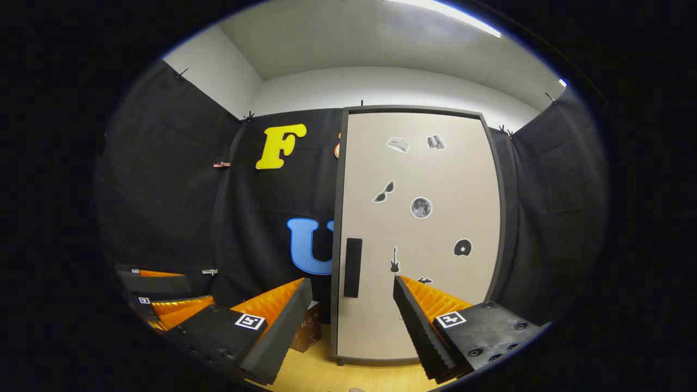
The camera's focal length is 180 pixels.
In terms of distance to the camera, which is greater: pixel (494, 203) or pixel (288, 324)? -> Pixel (494, 203) is deeper.
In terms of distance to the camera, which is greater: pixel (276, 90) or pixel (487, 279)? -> Pixel (276, 90) is deeper.
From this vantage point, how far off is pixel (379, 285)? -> Pixel (379, 285) sits about 317 millimetres away.
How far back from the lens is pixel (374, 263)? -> Somewhere near 328 millimetres.
